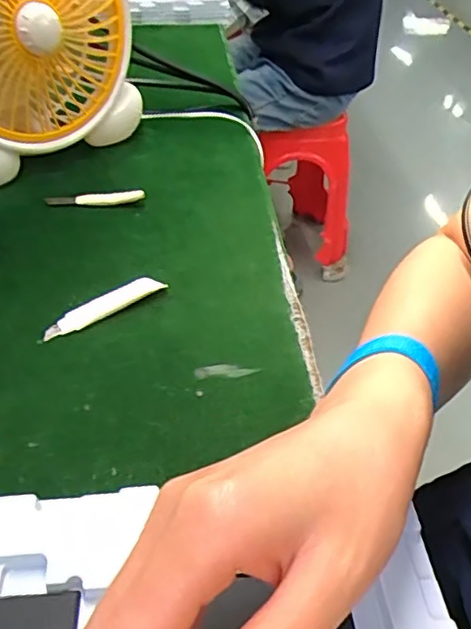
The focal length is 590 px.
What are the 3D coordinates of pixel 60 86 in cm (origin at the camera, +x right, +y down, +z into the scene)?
(-17.0, -22.1, 57.9)

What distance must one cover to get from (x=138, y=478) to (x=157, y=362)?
0.282 ft

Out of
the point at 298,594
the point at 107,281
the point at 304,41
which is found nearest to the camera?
the point at 298,594

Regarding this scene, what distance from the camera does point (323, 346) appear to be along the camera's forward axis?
1.719 metres

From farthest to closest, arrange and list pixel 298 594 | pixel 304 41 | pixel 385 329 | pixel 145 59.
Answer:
1. pixel 304 41
2. pixel 145 59
3. pixel 385 329
4. pixel 298 594

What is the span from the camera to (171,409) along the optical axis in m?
0.357

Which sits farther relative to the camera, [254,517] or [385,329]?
[385,329]

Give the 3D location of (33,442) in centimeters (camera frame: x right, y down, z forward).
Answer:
(-11.5, 7.3, 33.5)

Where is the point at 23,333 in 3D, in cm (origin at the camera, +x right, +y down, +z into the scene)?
(-14.4, 1.3, 40.0)

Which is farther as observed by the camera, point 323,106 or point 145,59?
point 323,106

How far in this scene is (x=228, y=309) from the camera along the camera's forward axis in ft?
1.410

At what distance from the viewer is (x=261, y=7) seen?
5.541 ft

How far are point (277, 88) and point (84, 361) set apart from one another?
3.687 feet

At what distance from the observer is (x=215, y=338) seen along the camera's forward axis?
0.402 meters

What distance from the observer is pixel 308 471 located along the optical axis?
18.0cm

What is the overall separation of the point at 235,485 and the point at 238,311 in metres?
0.262

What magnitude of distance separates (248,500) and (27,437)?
21.0 cm

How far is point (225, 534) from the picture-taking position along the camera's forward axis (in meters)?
0.162

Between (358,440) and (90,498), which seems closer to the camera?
(358,440)

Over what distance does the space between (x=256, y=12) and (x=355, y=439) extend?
1.845m

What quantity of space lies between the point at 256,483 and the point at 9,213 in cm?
40.9

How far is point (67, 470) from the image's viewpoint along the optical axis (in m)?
0.321

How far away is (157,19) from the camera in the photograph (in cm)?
91.5
